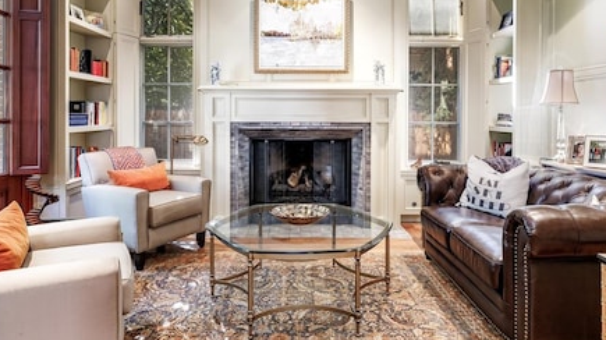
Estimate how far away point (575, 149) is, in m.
3.492
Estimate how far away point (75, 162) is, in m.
4.008
